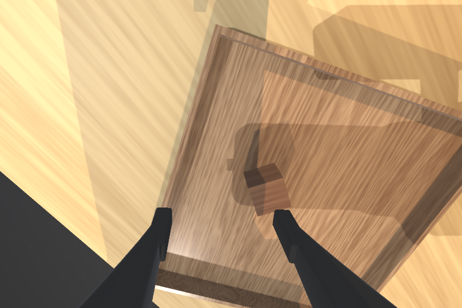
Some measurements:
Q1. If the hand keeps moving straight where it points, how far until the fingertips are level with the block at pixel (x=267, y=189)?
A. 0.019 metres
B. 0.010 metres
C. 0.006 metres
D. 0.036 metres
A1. D

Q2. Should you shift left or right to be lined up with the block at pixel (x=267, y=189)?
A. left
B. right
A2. B

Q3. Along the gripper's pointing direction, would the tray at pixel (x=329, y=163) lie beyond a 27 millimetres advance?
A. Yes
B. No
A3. A

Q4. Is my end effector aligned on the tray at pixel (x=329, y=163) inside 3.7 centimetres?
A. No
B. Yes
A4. A

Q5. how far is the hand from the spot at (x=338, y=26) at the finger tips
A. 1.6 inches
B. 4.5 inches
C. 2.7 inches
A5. B

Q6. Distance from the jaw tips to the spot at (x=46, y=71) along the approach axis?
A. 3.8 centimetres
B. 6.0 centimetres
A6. B

